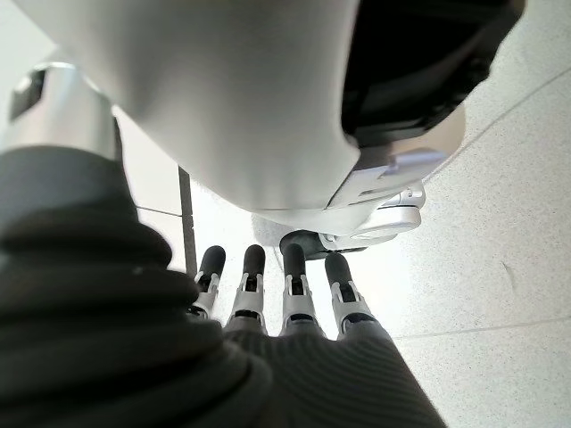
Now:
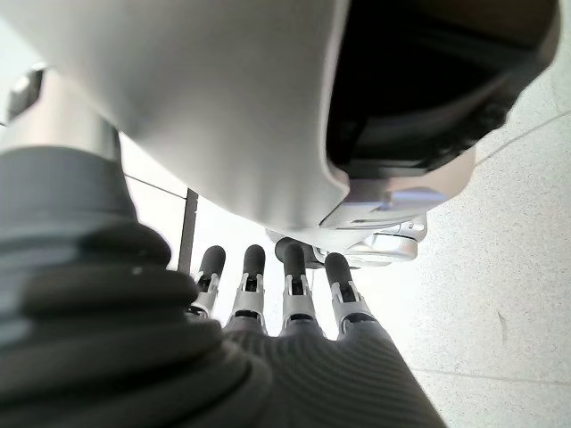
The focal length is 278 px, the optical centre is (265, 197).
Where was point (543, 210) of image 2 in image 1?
[524, 159]
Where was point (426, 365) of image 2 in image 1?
[447, 327]
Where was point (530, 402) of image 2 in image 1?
[550, 341]
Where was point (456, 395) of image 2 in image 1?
[481, 350]
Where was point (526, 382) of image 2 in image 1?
[543, 323]
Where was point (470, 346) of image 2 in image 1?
[484, 300]
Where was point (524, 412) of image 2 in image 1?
[547, 352]
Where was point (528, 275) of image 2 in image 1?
[523, 222]
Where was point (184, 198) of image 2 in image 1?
[180, 215]
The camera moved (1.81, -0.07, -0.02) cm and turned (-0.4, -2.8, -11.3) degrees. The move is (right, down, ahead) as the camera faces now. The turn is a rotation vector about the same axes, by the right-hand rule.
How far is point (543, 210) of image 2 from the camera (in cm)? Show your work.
In image 1: (524, 159)
Lens distortion: too large to triangulate
Depth by eye ~ 54.2 cm
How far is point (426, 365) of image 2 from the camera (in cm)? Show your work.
In image 1: (447, 327)
Lens distortion: too large to triangulate
Depth by eye ~ 50.0 cm
